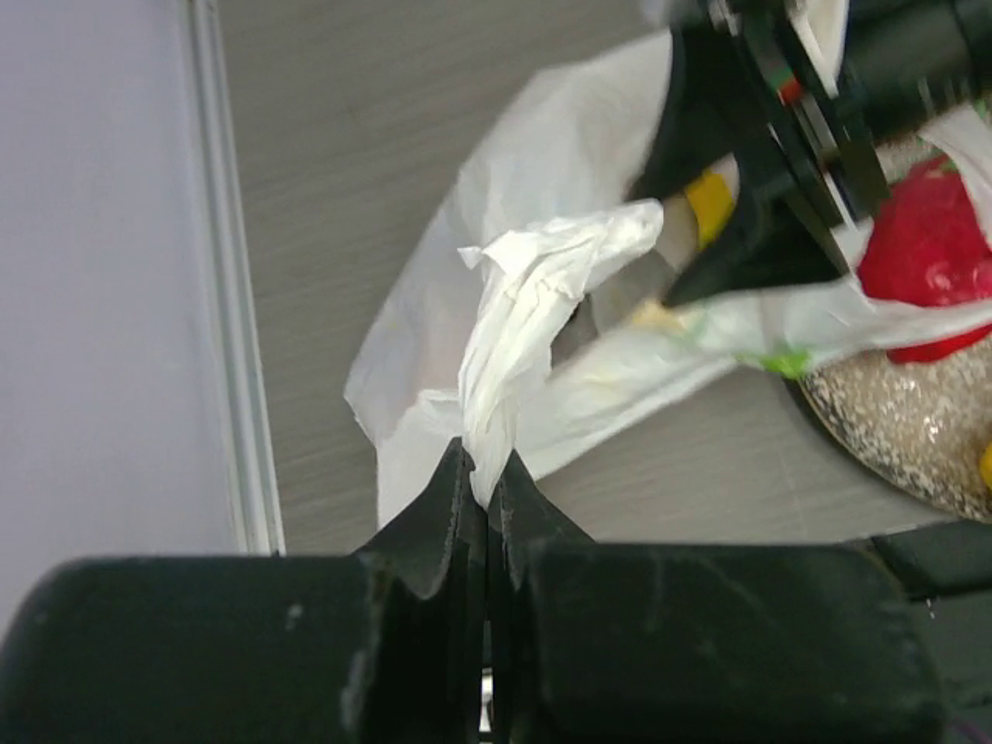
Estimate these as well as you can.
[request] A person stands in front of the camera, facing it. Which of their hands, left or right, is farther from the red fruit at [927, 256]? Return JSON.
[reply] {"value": "right"}
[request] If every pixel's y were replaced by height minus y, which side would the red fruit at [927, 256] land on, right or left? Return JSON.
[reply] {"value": "right"}
